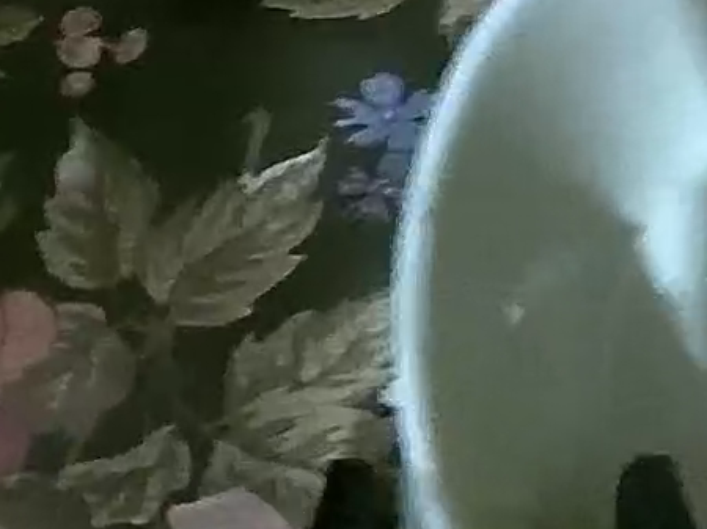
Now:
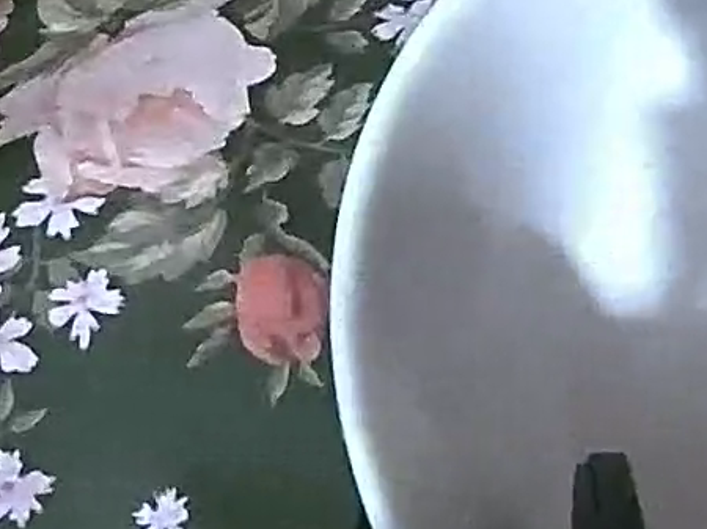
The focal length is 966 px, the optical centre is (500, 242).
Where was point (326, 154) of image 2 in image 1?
out of view
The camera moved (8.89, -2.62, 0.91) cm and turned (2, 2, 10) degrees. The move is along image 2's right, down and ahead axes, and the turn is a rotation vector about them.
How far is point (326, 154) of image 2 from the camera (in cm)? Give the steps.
In image 1: out of view, so can't triangulate
Depth ≈ 16.8 cm
